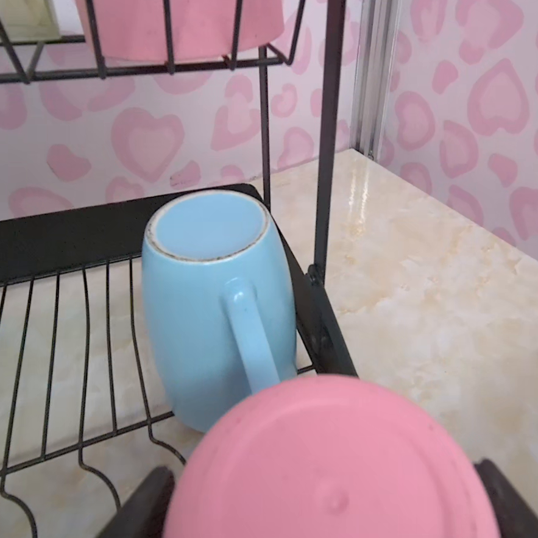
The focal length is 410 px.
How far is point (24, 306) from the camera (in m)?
0.30
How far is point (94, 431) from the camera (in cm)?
23.3
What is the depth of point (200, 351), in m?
0.20
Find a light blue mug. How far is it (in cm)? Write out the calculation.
Pixel: (216, 279)
Edges: (147, 322), (292, 293)
Size in pixels = √((292 - 147)² + (322 - 293)²) = 148 px
True size ≈ 7.0 cm
Distance from the camera = focal length × true size / size in pixels = 410 × 7.0 / 148 = 19.4 cm
